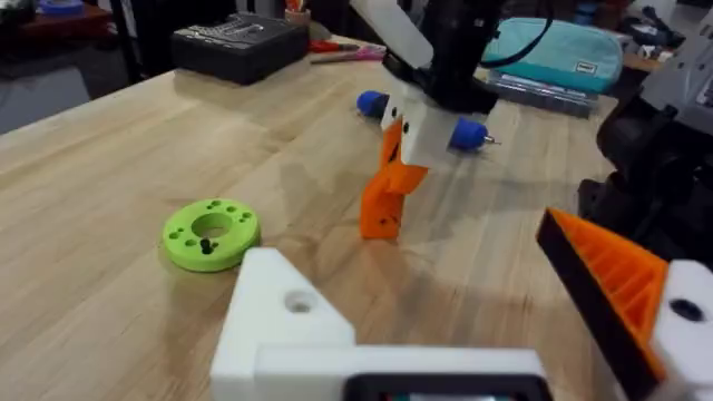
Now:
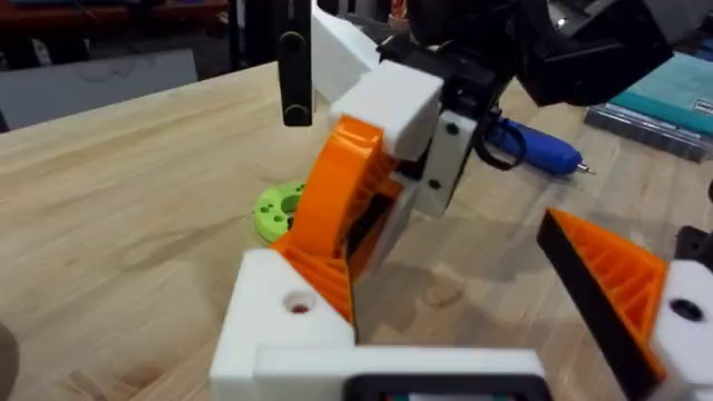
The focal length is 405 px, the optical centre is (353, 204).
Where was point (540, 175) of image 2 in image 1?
[452, 152]
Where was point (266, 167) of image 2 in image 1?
[173, 188]
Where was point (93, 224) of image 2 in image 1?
out of view
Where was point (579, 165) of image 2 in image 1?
[486, 137]
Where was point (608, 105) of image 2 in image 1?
[504, 76]
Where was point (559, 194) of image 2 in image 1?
[472, 167]
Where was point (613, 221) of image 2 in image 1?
[522, 185]
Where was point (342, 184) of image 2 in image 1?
moved
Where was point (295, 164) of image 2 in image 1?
[205, 179]
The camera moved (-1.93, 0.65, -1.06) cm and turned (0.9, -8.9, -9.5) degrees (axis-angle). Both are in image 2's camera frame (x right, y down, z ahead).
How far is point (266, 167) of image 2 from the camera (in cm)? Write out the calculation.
Same point in image 1: (173, 188)
Lens distortion: small
With the camera's turn undone = (173, 188) rotated by (-0.9, 8.9, 9.5) degrees = (248, 172)
Shift in x = 248 - 266 = -18 px
Pixels from centre = 248 - 353 = -105 px
Depth = (focal length * move right - pixels from centre * move ahead) / shift = (405 * (-1.93) - (-105) * (-1.06)) / (-18) = (-781.65 - 111.3) / (-18) = -892.95 / (-18) = 49.6 cm
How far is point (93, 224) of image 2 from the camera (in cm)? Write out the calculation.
Same point in image 1: out of view, so can't triangulate
Depth: about 39.0 cm
